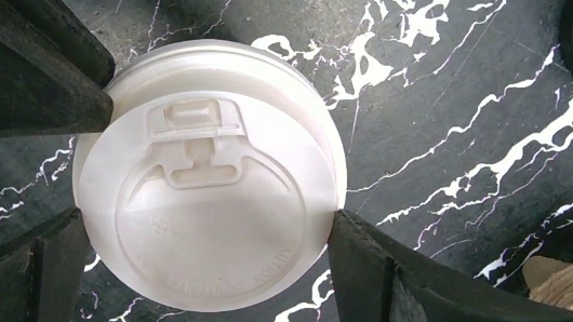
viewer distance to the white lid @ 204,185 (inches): 5.4
